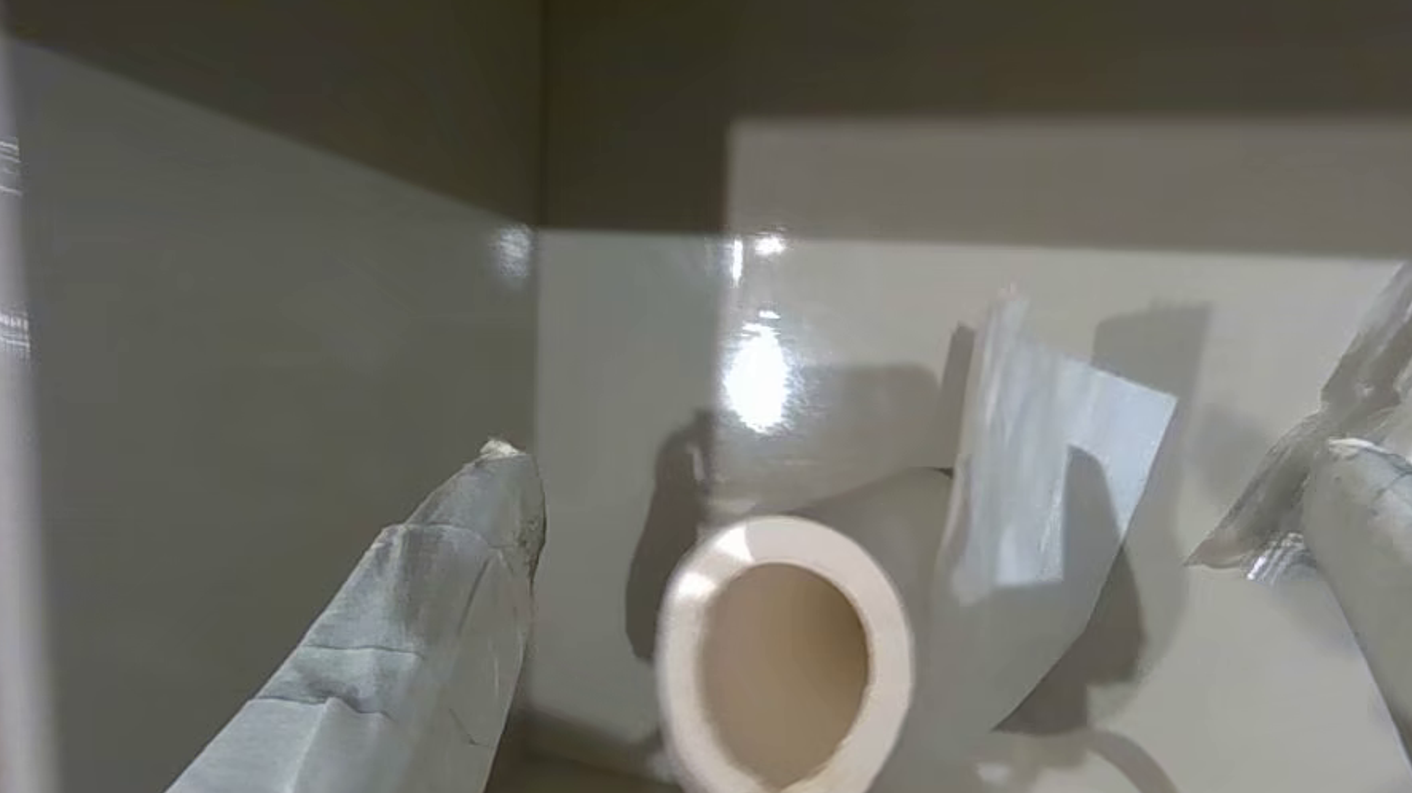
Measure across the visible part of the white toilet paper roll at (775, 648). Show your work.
Real size ≈ 5.1 cm
Edge pixels: (660, 628), (916, 673)
Apparent size = √((916 - 660)² + (673 - 628)²) = 260 px
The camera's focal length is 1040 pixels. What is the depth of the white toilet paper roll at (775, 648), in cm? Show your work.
Distance = focal length · real size / apparent size = 1040 · 5.1 / 260 = 20.4 cm
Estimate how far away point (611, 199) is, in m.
0.313
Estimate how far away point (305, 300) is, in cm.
24.1
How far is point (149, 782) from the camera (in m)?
0.215
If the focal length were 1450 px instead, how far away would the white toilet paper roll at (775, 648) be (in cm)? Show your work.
Distance = focal length · real size / apparent size = 1450 · 5.1 / 260 = 28.4 cm
